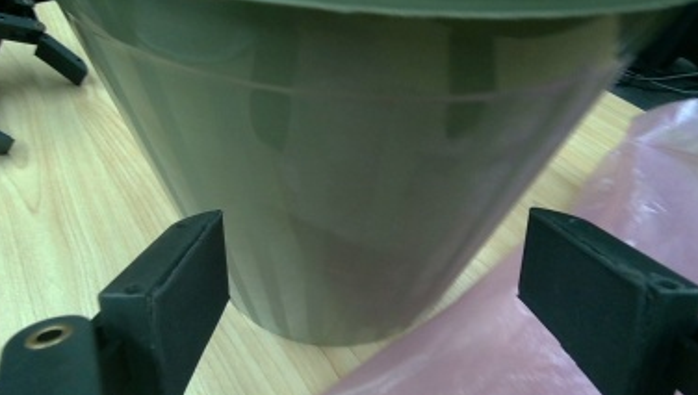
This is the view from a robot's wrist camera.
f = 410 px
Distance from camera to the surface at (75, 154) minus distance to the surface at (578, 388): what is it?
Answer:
88 mm
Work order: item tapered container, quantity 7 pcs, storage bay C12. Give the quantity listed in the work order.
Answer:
7 pcs
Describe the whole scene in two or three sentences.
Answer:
A large, tapered, greenish-grey container with a green rim stands on a light wood-grain surface between two black gripper fingers. A translucent pink plastic sheet or bag lies to the right, and some black objects are partly visible at the upper left.
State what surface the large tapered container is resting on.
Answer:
The container is on a light wood-grain tabletop.
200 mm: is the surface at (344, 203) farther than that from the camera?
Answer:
nope
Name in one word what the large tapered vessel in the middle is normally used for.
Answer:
Holding
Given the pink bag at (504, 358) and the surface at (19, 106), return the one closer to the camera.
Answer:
the pink bag at (504, 358)
